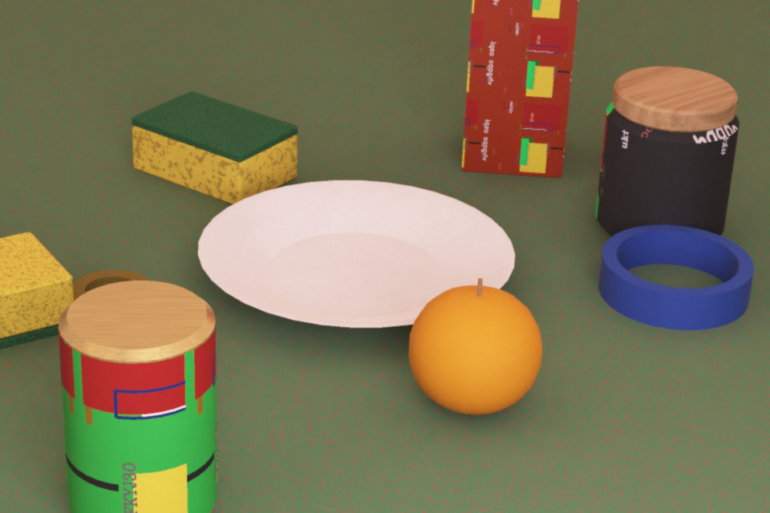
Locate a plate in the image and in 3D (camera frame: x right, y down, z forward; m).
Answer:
[351,251], at (-0.021, -0.003, 1.122)

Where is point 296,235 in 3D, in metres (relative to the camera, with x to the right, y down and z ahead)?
(-0.058, -0.014, 1.135)

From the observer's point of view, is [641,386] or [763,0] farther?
[763,0]

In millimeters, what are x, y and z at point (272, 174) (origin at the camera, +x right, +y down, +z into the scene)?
(-77, -56, 1197)

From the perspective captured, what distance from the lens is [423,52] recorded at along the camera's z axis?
1449 millimetres

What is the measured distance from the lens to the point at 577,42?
148.3cm

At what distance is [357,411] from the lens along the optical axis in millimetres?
962

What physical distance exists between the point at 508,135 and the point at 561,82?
5.4 centimetres

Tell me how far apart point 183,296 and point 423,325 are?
6.09 inches

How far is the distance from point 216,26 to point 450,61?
20.6 cm

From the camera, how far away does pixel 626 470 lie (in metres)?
0.921

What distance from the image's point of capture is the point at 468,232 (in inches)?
44.35

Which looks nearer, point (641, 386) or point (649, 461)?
point (649, 461)

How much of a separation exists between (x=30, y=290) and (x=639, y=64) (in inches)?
24.89

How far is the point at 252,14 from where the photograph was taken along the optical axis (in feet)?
4.972

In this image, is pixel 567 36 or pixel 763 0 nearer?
pixel 567 36

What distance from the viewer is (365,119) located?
1320 mm

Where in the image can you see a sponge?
(214,147)

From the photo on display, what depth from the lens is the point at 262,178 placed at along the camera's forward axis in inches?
46.82
